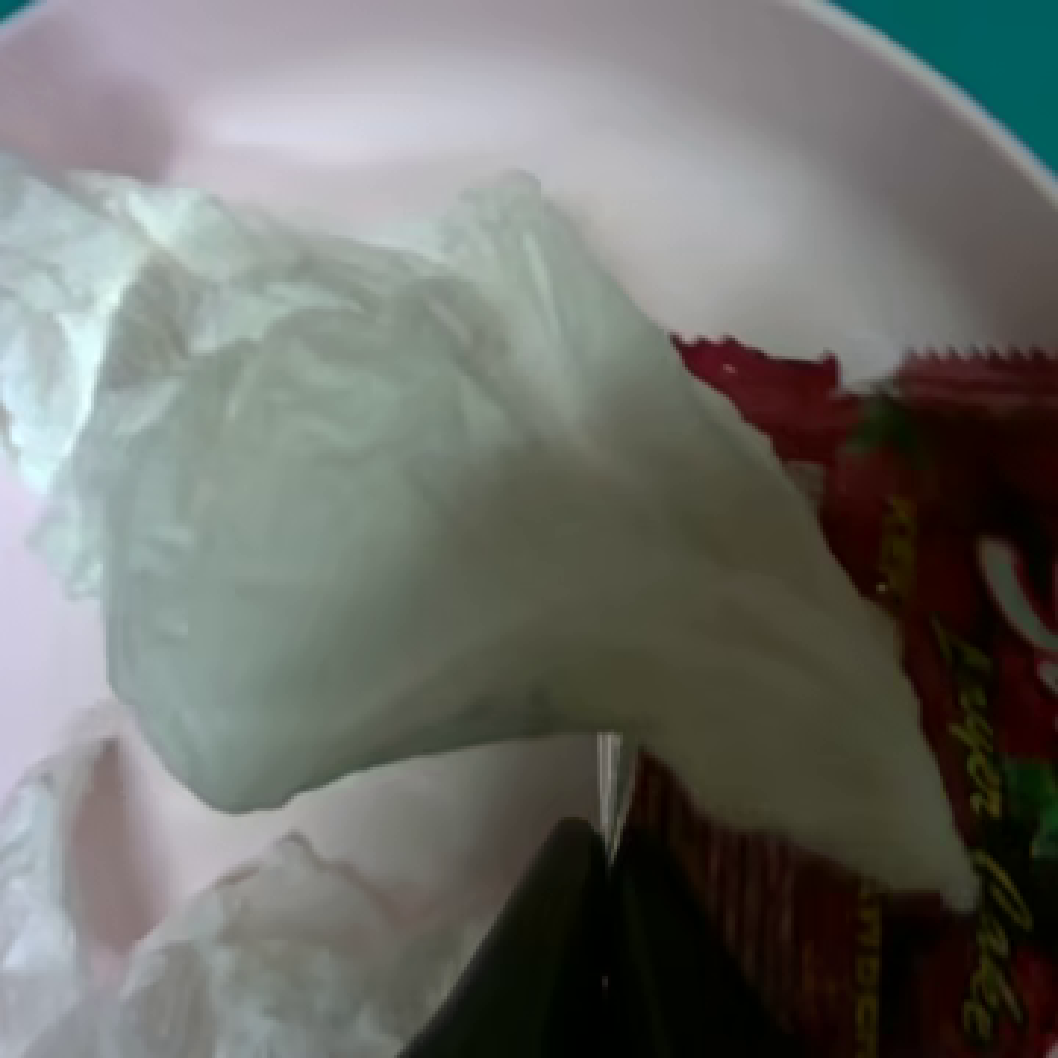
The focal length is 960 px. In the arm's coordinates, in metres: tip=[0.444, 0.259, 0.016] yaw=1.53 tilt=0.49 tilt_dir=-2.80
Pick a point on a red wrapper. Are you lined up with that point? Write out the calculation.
Red wrapper: at (974, 468)
Where the gripper would land: (616, 850)
Gap right in the image ≈ 0.034 m
Gap up in the image ≈ 0.040 m
Image right, in the arm's axes = (cos(yaw), sin(yaw)) = (cos(1.53), sin(1.53)) = (0.041, 0.999)
Image up, in the arm's axes = (-sin(yaw), cos(yaw)) = (-0.999, 0.041)
Move = gap right × image right + gap up × image up = 0.034 × (0.041, 0.999) + 0.040 × (-0.999, 0.041) = (-0.039, 0.036) m
Target = tip + move = (0.444, 0.259) + (-0.039, 0.036) = (0.405, 0.295) m
Distance to move = √((-0.039)² + 0.036²) = 0.053 m
Lined up (within 0.02 m)? 0.053 ≥ 0.02, so no
